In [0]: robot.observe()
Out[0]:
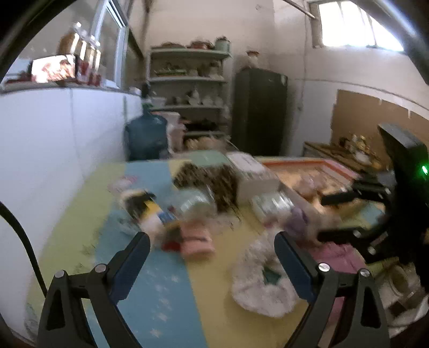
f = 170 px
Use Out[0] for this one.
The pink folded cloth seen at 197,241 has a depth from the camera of 197 millimetres.
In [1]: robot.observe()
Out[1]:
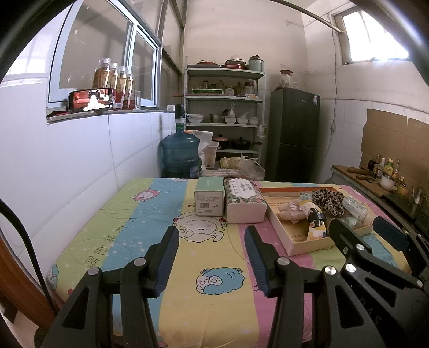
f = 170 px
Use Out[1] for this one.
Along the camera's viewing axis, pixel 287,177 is 2015 millimetres out.
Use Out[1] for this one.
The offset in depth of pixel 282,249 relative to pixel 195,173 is -856 millimetres.
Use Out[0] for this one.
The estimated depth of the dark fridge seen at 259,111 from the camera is 1809 millimetres.
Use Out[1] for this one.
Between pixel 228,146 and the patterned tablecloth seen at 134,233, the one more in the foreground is the patterned tablecloth seen at 134,233.
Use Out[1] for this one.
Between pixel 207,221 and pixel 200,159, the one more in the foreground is pixel 207,221.
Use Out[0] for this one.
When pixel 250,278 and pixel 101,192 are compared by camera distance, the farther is pixel 101,192.
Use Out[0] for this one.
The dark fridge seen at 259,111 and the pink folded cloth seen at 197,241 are 1981 millimetres apart.
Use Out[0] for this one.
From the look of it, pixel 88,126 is 382 millimetres from the camera.
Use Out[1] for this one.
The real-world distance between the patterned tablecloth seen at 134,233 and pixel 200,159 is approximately 1148 millimetres.
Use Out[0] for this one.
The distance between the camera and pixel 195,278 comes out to 167 millimetres.
